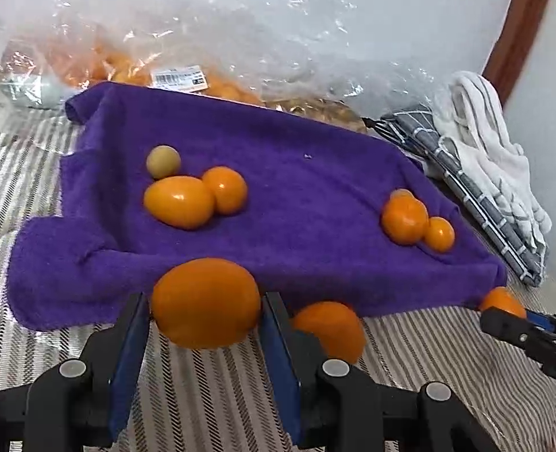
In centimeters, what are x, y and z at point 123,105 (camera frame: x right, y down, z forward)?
(-12.5, -10.0, 26.0)

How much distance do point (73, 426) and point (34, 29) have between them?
351mm

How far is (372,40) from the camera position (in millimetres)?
488

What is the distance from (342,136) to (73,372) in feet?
1.16

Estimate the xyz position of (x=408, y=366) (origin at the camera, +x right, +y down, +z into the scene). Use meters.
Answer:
(0.087, 0.088, 0.203)

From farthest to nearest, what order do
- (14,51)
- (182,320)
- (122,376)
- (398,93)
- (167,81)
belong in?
(398,93)
(167,81)
(14,51)
(182,320)
(122,376)

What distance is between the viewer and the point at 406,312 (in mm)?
241

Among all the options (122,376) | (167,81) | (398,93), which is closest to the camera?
(122,376)

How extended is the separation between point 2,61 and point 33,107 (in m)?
0.06

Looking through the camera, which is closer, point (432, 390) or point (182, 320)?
point (432, 390)

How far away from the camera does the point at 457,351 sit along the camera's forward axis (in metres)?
0.23

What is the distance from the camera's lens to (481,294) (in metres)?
0.28

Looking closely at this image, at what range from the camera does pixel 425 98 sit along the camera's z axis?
427 mm

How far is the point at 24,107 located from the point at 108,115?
3.87 inches

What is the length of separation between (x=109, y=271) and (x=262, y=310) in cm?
6.4

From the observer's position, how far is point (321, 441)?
7.0 centimetres

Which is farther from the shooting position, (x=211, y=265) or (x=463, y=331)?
(x=463, y=331)

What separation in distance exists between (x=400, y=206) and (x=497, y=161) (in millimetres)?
253

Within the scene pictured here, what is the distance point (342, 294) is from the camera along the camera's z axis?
193mm

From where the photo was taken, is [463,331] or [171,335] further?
[463,331]

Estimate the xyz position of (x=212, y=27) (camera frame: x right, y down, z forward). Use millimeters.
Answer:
(-67, -229, 358)

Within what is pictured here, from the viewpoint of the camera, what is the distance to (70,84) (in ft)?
0.82

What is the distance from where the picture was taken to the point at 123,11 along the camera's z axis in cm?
32.8
